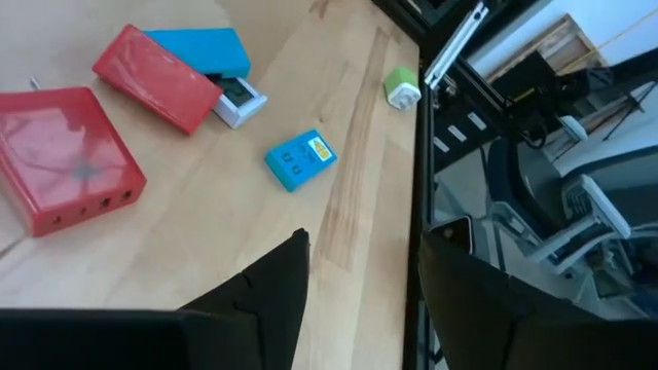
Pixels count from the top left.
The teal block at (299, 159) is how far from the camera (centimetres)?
25.0
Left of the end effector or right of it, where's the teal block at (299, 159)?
left
